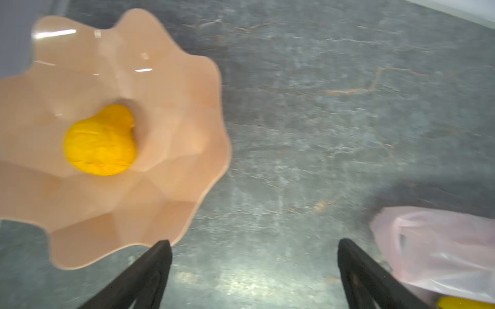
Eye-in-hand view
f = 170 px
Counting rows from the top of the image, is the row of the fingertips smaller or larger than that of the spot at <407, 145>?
larger
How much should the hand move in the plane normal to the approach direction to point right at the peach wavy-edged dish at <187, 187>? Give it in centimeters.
left: 7.6, down: 4.5
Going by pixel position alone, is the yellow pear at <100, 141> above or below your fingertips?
above
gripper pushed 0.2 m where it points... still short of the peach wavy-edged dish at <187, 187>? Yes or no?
no
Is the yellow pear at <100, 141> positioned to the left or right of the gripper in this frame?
left
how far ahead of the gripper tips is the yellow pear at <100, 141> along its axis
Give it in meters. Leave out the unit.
0.110
